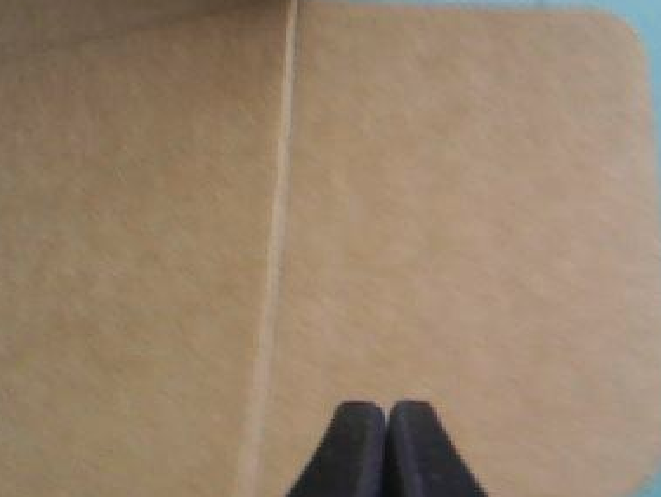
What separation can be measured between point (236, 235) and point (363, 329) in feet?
0.21

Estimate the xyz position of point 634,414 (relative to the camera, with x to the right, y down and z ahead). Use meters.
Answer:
(0.106, 0.058, 0.296)

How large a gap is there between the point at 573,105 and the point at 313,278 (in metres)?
0.14

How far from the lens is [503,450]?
290mm

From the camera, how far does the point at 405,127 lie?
1.190 feet

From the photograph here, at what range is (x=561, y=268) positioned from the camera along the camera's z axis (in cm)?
32.7

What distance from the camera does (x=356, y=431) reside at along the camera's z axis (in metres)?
0.11

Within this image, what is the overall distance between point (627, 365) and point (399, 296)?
0.09 m

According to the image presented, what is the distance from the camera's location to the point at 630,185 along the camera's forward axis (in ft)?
1.14

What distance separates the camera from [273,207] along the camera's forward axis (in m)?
0.34

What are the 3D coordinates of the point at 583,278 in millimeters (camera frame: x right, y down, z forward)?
(97, 12, 324)

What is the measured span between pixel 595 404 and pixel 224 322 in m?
0.14

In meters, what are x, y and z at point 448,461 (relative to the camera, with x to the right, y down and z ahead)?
(0.014, 0.025, 0.099)

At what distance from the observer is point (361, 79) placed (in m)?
0.38

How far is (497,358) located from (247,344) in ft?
0.30

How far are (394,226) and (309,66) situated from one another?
91mm

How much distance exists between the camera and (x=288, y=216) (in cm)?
33.9

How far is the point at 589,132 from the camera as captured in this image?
1.187 ft
